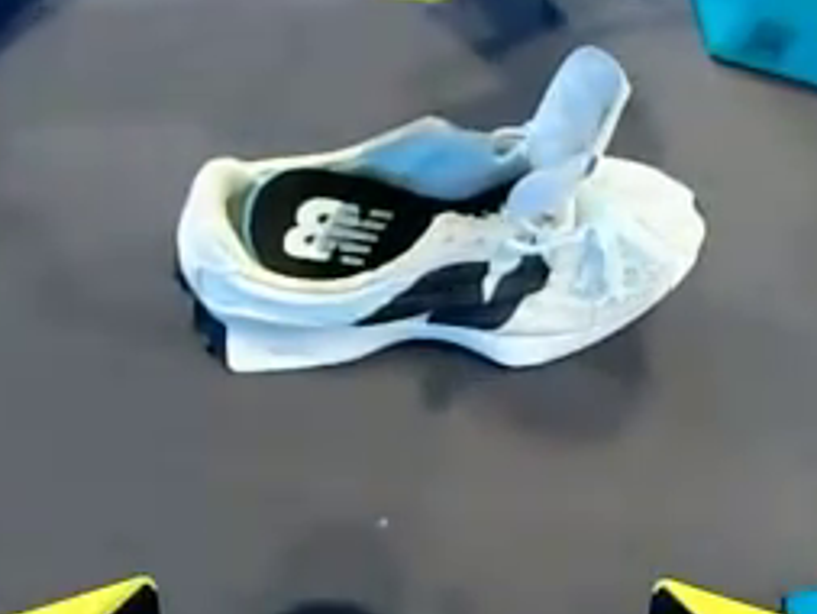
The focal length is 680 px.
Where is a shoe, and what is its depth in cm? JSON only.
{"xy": [508, 243], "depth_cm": 31.5}
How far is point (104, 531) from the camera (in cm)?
33.5
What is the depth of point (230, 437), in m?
0.358
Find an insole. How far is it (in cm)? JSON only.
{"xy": [314, 227], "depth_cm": 31.6}
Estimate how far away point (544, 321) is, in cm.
35.6
